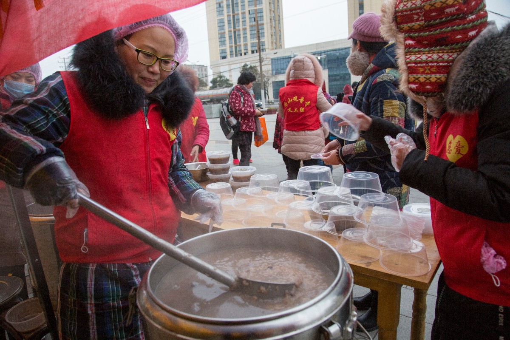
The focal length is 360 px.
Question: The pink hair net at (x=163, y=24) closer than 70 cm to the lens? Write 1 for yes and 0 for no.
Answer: 0

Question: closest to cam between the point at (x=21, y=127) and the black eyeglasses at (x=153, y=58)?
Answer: the point at (x=21, y=127)

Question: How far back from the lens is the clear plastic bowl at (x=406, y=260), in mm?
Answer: approximately 1112 mm

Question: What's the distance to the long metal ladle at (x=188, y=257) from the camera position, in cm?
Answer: approximately 71.9 cm

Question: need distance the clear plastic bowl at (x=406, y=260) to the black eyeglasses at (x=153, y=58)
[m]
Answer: approximately 0.941 m

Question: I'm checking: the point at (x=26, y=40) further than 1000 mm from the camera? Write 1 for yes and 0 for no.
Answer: 0

